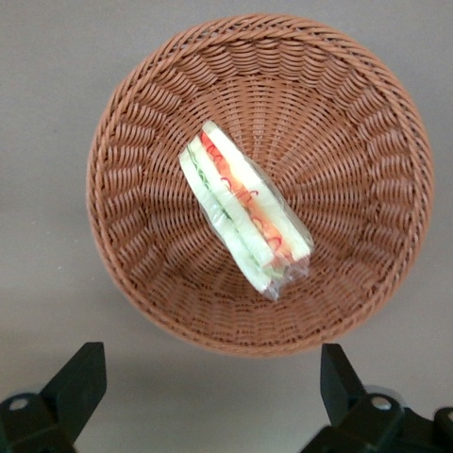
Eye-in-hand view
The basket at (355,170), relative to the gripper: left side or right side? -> right
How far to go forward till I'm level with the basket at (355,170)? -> 0.192m
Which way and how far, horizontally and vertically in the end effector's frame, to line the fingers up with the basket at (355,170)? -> 0.118m right, then 0.079m up
